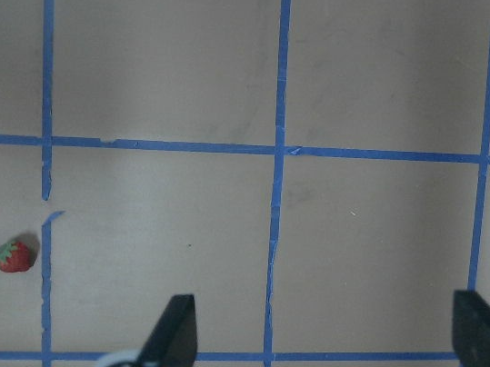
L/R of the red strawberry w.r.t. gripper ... Left.
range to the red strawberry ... 0.427 meters.
